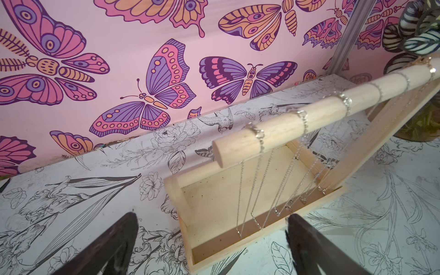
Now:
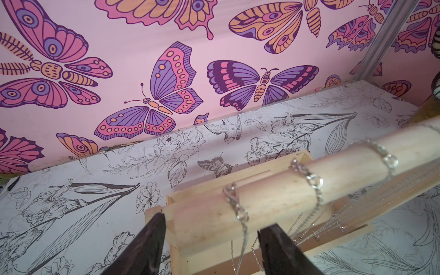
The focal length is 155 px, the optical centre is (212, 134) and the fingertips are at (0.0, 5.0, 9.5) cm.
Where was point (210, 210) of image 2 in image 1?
[239, 135]
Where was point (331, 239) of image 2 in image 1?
[314, 200]
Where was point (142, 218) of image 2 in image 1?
[148, 204]
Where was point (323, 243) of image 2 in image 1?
[308, 204]
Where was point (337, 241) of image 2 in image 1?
[319, 202]
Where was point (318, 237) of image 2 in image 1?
[304, 200]
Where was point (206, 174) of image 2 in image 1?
[204, 161]
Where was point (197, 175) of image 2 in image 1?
[196, 162]
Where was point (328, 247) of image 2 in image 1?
[312, 209]
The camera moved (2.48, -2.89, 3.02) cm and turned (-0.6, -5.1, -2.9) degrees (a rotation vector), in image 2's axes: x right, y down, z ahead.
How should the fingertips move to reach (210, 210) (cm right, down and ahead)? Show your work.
In image 1: (239, 135)
Lens distortion: small
Without the rotation = (239, 135) rotated by (0.6, 5.1, 2.9) degrees = (253, 135)
Shift in y = 135 − 210 = -75 px
Pixels from centre = 135 − 134 = 1 px
Depth = (focal length × move down − pixels from centre × move ahead) ÷ shift = (155 × (-2.89) − 1 × 3.02) ÷ (-75) = (-447.95 − 3.02) ÷ (-75) = -450.97 ÷ (-75) = 6.0 cm
Right of the camera = (x − centre x) × depth ÷ focal length = (210 − 212) × 6.0 ÷ 155 = -0.1 cm
Down from the camera = (y − centre y) × depth ÷ focal length = (210 − 134) × 6.0 ÷ 155 = 2.9 cm
Offset = (right, down, depth) − fingertips = (-0.1, 2.9, 6.0) − (0.0, 5.0, 9.5) = (-0.1, -2.1, -3.5) cm
Between the fingers? no
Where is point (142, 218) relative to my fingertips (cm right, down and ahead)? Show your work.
In image 1: (148, 204)
Lens distortion: small
Without the rotation = (148, 204) rotated by (0.6, 5.1, 2.9) degrees = (161, 197)
Shift in y = 197 − 218 = -21 px
Pixels from centre = 197 − 134 = 63 px
Depth = (focal length × move down − pixels from centre × move ahead) ÷ shift = (155 × (-2.89) − 63 × 3.02) ÷ (-21) = (-447.95 − 190.26) ÷ (-21) = -638.21 ÷ (-21) = 30.4 cm
Right of the camera ≈ -13.7 cm
Down from the camera ≈ 15.5 cm
Offset = (right, down, depth) − fingertips = (-13.7, 15.5, 30.4) − (0.0, 5.0, 9.5) = (-13.7, 10.5, 20.9) cm
Between the fingers? no
